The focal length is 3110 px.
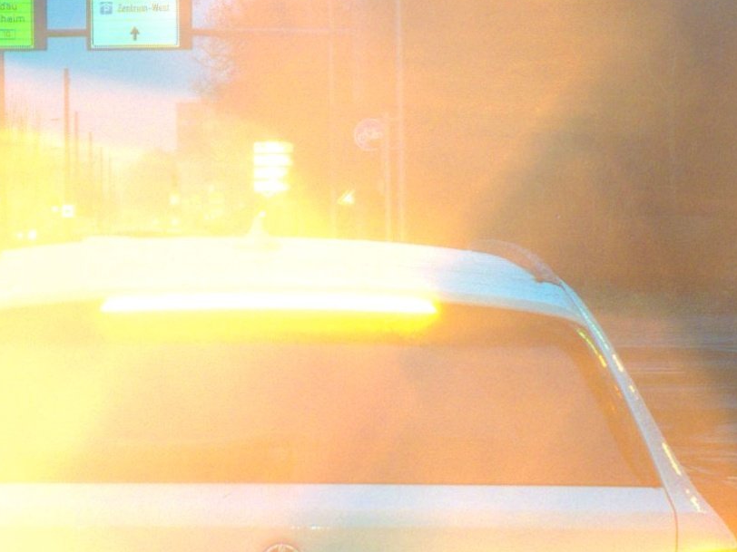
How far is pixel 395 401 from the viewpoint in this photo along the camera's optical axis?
16.3 ft

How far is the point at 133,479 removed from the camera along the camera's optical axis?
4.91 metres

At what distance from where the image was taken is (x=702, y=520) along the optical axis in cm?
505

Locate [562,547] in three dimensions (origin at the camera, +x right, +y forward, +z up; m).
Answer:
(0.31, 4.99, -0.43)

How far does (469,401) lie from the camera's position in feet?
16.3

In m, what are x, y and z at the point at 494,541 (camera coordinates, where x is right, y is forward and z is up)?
(0.20, 4.95, -0.42)

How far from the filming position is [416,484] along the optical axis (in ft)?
16.2

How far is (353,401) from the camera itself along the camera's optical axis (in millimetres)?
4958

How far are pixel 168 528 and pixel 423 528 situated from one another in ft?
1.33

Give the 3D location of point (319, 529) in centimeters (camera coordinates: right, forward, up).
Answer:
(-8, 493, -40)

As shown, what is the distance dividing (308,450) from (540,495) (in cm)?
38

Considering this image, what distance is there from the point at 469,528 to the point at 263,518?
1.07ft

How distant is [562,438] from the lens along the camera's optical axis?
4963 millimetres

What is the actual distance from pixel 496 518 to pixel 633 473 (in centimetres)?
23

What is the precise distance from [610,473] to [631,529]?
0.31ft

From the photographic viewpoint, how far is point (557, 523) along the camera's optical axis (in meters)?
4.98

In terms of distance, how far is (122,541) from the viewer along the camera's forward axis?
193 inches

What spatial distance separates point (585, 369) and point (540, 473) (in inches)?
7.1
